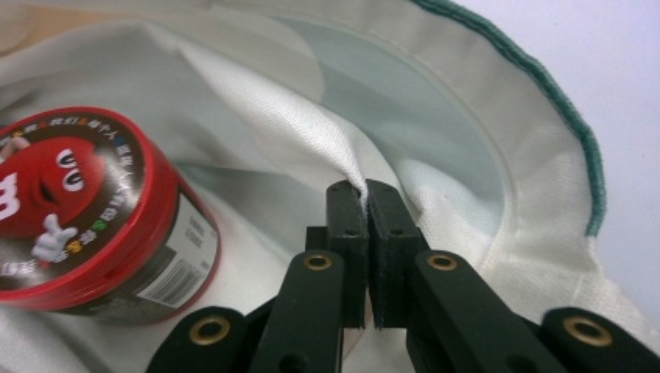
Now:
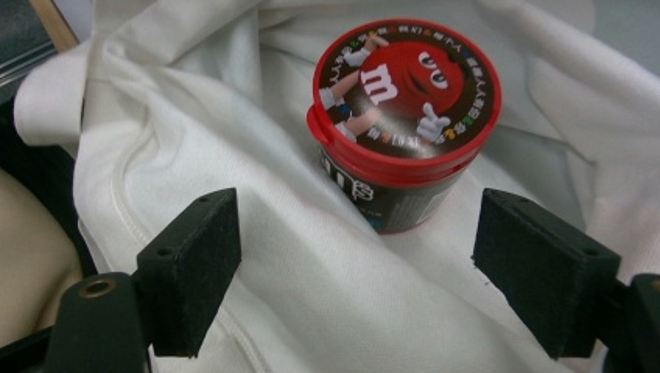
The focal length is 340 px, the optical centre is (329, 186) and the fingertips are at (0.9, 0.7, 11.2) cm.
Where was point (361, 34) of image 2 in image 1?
[5, 137]
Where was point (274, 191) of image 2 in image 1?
out of view
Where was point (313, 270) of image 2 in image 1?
out of view
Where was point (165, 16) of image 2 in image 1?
out of view
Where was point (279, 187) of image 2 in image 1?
out of view
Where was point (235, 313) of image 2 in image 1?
out of view
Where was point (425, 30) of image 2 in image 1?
[81, 119]
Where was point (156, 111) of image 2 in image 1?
out of view
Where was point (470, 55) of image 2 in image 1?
[125, 140]
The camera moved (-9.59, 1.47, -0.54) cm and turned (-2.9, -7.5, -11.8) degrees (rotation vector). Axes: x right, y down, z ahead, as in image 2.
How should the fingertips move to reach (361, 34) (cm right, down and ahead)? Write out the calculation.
Match in image 1: (5, 137)
Lens distortion: small
Corrected for the turn = (5, 137) rotated by (2.9, 7.5, 11.8) degrees = (94, 70)
Disparity in x = 94 - 361 = -267 px
Pixels from centre = 94 - 329 = -235 px
Depth = (focal length * move right - pixels from centre * move ahead) / disparity = (340 * (-9.59) - (-235) * (-0.54)) / (-267) = (-3260.6 - 126.9) / (-267) = -3387.5 / (-267) = 12.7 cm
Right of the camera = (x - centre x) * depth / focal length = (361 - 329) * 12.7 / 340 = 1.2 cm
Down from the camera = (y - centre y) * depth / focal length = (34 - 186) * 12.7 / 340 = -5.7 cm
Offset = (right, down, depth) - fingertips = (1.2, -5.7, 12.7) - (0.9, 0.7, 11.2) = (0.3, -6.4, 1.5) cm
Would closing now pinch that exact spot? no
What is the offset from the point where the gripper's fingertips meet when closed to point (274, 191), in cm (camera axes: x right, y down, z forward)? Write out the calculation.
Match in image 1: out of view, so can't triangulate
Depth by eye ≈ 10.3 cm
Right of the camera = (x - centre x) * depth / focal length = (274 - 329) * 10.3 / 340 = -1.7 cm
Down from the camera = (y - centre y) * depth / focal length = (191 - 186) * 10.3 / 340 = 0.2 cm
Offset = (right, down, depth) - fingertips = (-1.7, 0.2, 10.3) - (0.9, 0.7, 11.2) = (-2.6, -0.5, -0.9) cm
Would closing now pinch that exact spot? maybe
